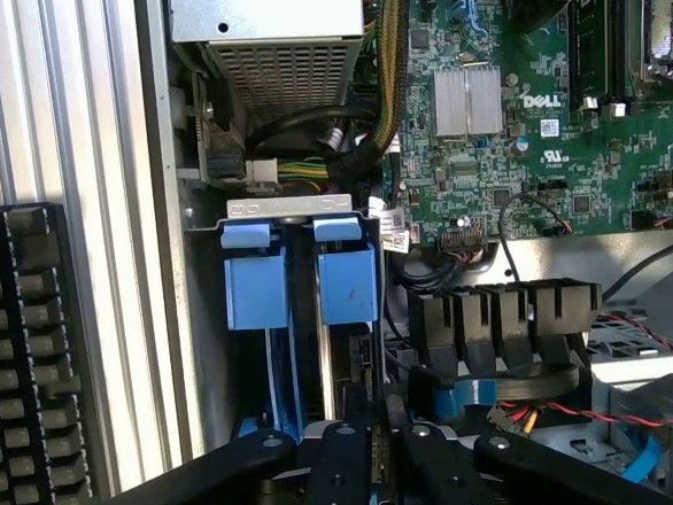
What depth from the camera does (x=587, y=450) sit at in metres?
0.24

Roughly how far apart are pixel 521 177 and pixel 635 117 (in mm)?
92

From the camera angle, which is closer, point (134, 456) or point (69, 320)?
point (69, 320)

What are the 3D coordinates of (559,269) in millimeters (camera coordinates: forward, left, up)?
(328, -163, -12)

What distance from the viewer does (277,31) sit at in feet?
0.48

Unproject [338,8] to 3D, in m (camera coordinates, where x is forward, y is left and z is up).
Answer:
(0.149, -0.001, 0.080)

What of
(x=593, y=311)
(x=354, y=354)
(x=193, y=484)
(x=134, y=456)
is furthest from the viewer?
(x=134, y=456)

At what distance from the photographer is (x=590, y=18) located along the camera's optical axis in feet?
0.94

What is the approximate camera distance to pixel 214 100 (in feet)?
0.61

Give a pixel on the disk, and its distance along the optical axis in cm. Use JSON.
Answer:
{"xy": [346, 281], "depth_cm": 16.6}

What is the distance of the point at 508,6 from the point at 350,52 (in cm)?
19.8

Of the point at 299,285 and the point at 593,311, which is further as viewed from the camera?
the point at 593,311

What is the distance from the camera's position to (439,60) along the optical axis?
299mm

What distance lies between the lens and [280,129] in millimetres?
217

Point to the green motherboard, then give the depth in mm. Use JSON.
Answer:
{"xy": [523, 116], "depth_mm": 306}

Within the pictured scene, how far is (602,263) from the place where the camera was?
0.33 meters

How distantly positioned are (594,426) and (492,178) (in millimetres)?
163

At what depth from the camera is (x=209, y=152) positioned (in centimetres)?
17.4

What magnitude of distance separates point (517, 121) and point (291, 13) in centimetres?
20.9
